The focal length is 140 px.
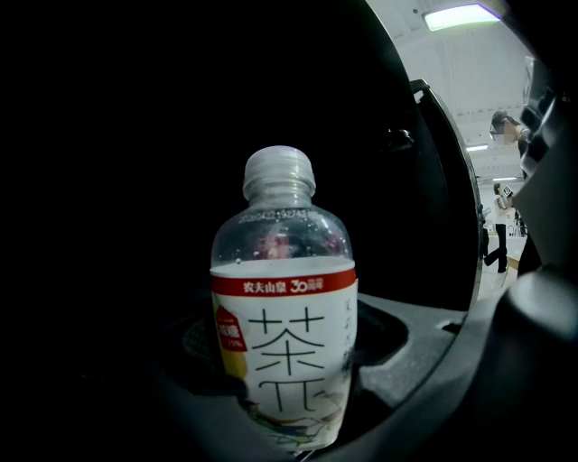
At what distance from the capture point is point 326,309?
2.68 inches

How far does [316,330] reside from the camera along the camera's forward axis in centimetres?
6.5

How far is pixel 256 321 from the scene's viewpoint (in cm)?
6.4

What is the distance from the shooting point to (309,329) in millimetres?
64

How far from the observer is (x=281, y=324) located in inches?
2.49

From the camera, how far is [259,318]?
0.064 m

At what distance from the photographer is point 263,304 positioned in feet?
0.213

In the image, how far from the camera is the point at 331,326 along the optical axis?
0.068 metres

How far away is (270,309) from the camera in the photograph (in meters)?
0.064
